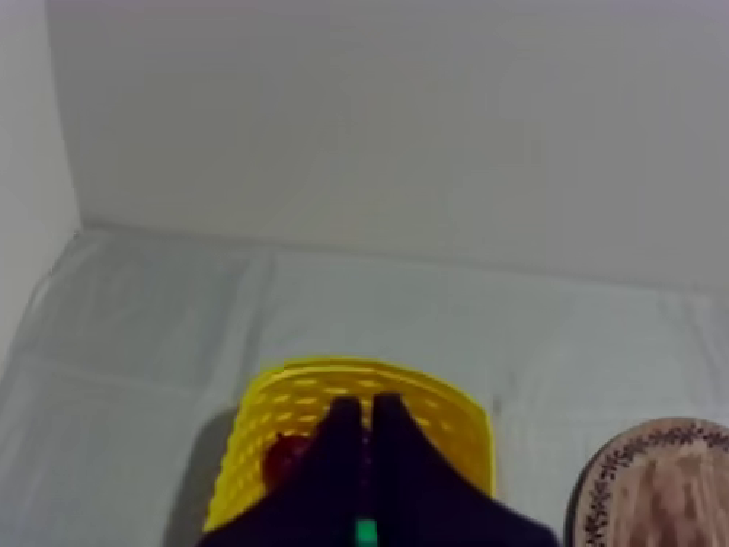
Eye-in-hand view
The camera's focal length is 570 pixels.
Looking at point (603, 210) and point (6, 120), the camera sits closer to point (6, 120).
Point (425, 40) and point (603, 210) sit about 31cm from each other.
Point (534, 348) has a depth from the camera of 64cm.
